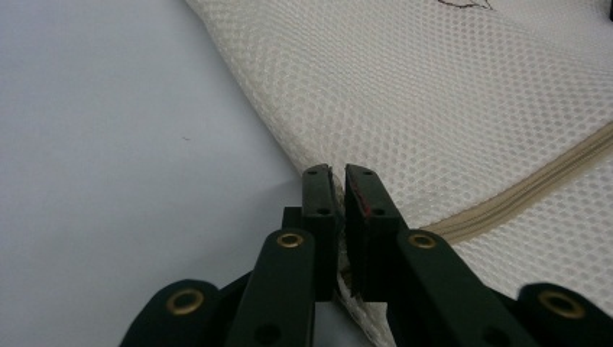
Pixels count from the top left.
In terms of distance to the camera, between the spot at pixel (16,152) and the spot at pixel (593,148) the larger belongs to the spot at pixel (593,148).
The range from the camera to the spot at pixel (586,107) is 0.147 m.
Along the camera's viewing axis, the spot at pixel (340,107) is 0.126 m out.
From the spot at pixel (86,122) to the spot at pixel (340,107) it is 0.099 m.
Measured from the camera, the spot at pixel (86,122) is 0.120 m away.
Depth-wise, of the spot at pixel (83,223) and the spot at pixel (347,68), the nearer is the spot at pixel (83,223).
